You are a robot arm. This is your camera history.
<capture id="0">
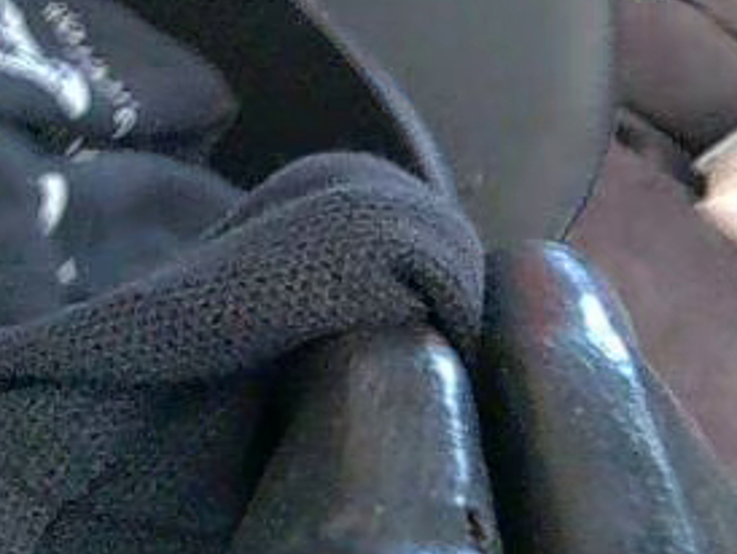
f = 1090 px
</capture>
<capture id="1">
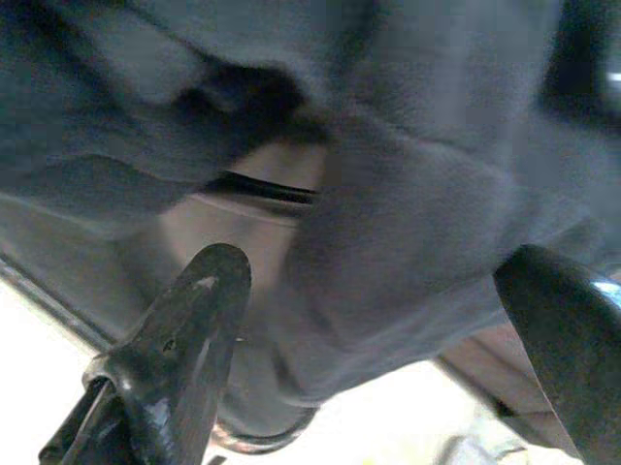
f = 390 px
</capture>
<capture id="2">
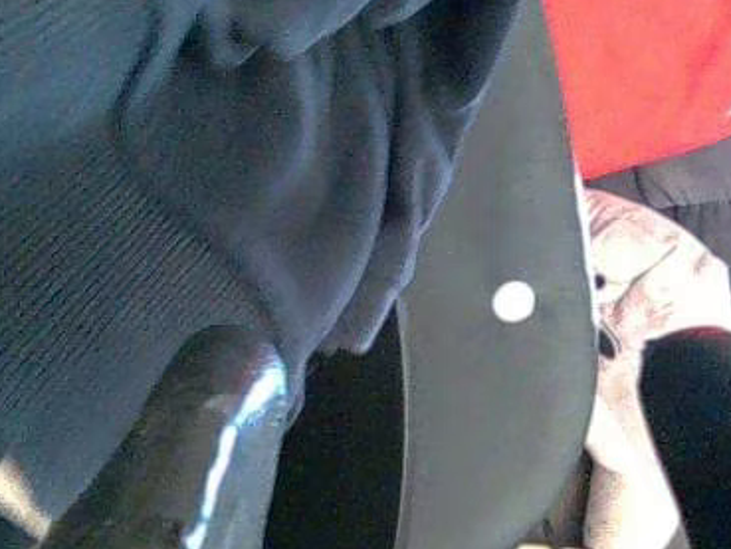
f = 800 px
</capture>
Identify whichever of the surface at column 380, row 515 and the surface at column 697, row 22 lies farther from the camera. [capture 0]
The surface at column 697, row 22, by depth.

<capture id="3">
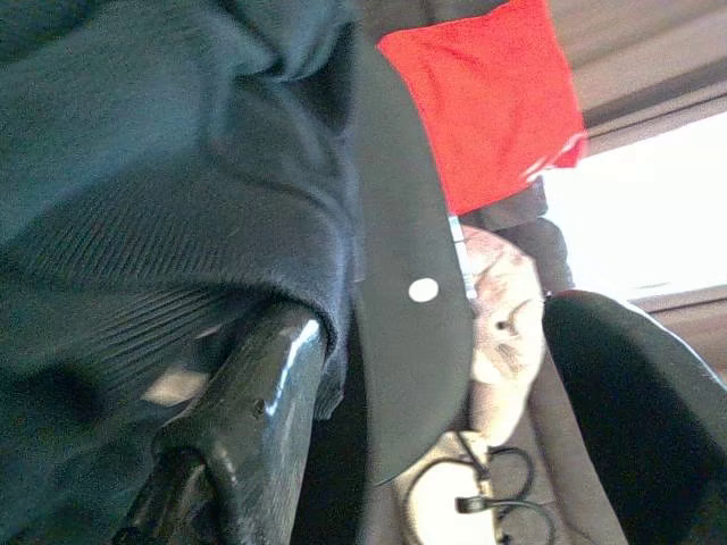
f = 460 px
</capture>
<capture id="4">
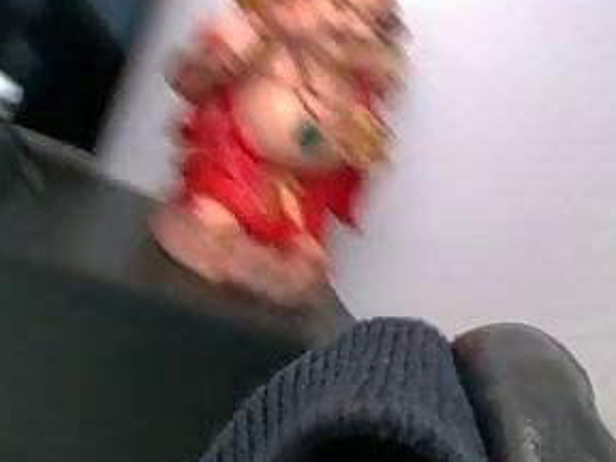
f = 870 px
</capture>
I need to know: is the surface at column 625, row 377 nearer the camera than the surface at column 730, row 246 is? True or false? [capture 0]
True

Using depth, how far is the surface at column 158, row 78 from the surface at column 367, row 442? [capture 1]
Roughly 34.2 inches in a straight line.

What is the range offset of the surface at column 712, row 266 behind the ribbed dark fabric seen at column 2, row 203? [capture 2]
It's 31.5 inches deeper.

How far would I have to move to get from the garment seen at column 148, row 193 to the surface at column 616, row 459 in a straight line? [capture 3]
approx 3.7 inches

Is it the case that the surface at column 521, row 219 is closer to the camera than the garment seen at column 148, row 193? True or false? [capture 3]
False

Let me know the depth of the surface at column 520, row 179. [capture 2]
Depth: 17.2 inches.

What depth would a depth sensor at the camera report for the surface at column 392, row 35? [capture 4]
Roughly 50.5 inches from the viewpoint.

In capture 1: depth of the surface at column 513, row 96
Estimated at 3.0 inches.

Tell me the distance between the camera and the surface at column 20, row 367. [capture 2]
3.9 inches from the camera.

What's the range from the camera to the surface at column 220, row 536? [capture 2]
It's about 2.6 inches away.

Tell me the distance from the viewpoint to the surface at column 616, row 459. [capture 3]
It's about 3.1 inches away.

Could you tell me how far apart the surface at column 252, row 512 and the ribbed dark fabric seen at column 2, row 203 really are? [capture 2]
They're about 2.0 inches apart.

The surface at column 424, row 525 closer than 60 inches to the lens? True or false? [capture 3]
True

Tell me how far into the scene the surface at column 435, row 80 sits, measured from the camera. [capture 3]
I'd say 34.0 inches.

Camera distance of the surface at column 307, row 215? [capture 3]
Around 4.2 inches.

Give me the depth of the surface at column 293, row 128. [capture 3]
4.9 inches, roughly.

